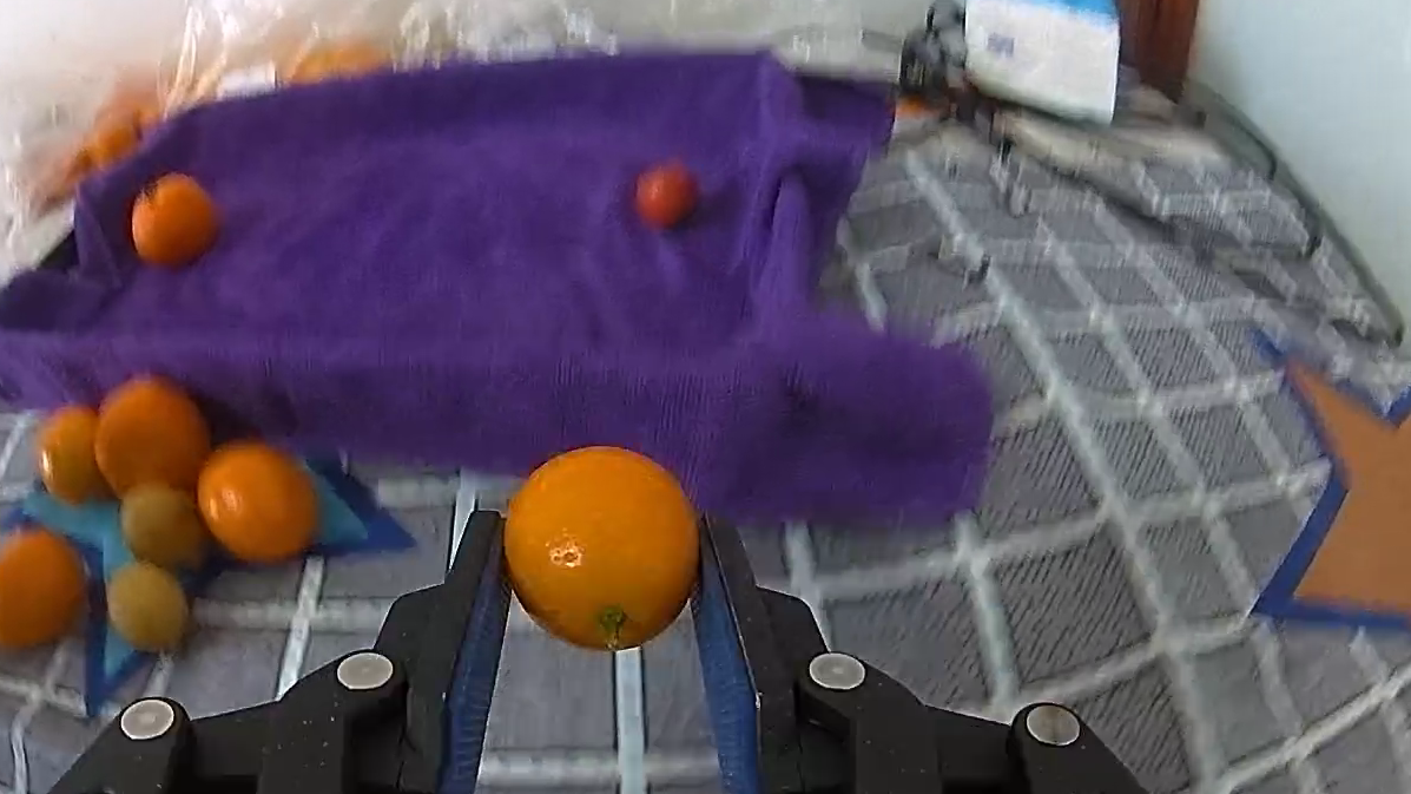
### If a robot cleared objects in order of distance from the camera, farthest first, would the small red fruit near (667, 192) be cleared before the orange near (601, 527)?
yes

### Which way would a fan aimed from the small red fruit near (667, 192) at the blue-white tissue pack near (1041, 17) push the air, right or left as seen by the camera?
right

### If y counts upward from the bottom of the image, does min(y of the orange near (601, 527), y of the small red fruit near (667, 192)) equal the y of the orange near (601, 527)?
yes

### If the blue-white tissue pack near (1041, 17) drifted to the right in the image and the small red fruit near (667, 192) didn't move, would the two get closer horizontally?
no

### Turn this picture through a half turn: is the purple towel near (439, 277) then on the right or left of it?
right

